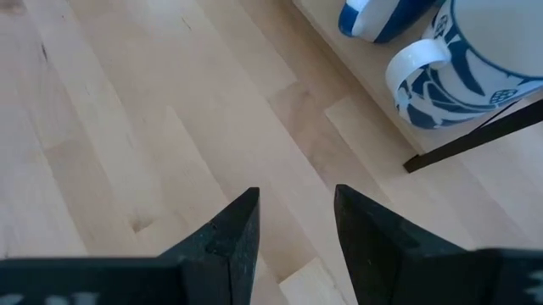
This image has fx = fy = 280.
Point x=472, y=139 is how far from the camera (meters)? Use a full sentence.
From the viewpoint of this photo, point x=472, y=139 is 0.201 m away.
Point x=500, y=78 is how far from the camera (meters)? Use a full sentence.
From the viewpoint of this photo, point x=500, y=78 is 0.162 m away.
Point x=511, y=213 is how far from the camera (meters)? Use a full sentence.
From the viewpoint of this photo, point x=511, y=213 is 0.281 m away.
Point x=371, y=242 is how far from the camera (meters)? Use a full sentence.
From the viewpoint of this photo, point x=371, y=242 is 0.075 m away.
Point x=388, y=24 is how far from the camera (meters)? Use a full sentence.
From the viewpoint of this photo, point x=388, y=24 is 0.248 m away.
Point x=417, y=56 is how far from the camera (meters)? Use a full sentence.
From the viewpoint of this photo, point x=417, y=56 is 0.173 m away.
